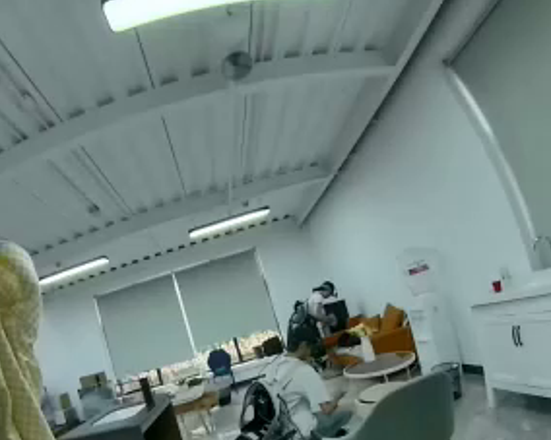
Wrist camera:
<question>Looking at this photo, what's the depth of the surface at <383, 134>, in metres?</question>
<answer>The camera is 3.337 metres from the surface at <383, 134>.</answer>
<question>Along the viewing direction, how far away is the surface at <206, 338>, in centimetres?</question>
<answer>Approximately 424.2 centimetres.</answer>
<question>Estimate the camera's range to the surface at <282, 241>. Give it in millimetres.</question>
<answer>Maybe 5035 millimetres.</answer>
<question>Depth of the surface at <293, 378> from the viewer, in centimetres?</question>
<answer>The camera is 173.5 centimetres from the surface at <293, 378>.</answer>
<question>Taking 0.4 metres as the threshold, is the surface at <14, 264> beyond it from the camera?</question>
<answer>no</answer>
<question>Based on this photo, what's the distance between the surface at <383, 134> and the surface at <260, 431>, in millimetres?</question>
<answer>Roughly 3133 millimetres.</answer>
